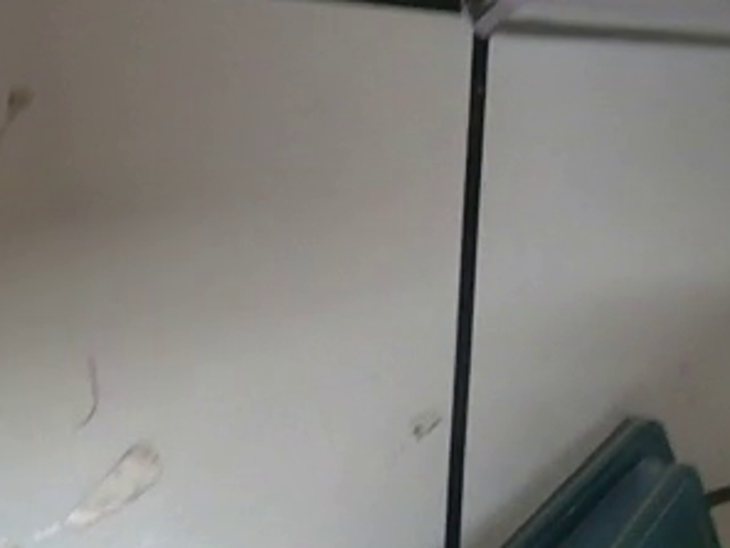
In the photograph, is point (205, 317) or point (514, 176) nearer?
point (205, 317)

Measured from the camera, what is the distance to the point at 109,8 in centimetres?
12.3

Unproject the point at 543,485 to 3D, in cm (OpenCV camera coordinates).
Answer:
(3.3, 4.0, 19.2)

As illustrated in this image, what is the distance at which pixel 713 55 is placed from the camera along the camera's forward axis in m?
0.206

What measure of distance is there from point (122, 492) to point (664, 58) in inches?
5.19

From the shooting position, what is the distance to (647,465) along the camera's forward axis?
0.202 meters

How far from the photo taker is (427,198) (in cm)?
16.3

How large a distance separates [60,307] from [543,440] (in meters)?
0.102

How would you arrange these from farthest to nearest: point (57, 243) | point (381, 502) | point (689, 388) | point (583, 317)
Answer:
point (689, 388) → point (583, 317) → point (381, 502) → point (57, 243)

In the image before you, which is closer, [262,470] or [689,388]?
[262,470]

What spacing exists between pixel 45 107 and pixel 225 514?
66 millimetres

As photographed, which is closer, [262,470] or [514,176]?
[262,470]

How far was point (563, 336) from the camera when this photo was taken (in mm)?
189

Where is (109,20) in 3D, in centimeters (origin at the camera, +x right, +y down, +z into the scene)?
(-3.3, -3.3, 12.3)

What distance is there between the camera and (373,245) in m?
0.157

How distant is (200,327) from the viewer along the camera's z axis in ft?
0.454

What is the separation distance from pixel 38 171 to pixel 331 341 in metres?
0.055

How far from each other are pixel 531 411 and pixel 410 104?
6.4 centimetres

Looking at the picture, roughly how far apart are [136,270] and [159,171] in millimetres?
14

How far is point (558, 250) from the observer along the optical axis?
0.185 m

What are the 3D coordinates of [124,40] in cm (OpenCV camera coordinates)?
(-3.2, -3.1, 12.4)

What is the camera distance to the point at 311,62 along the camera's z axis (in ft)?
0.472

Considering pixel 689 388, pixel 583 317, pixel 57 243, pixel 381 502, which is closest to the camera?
pixel 57 243
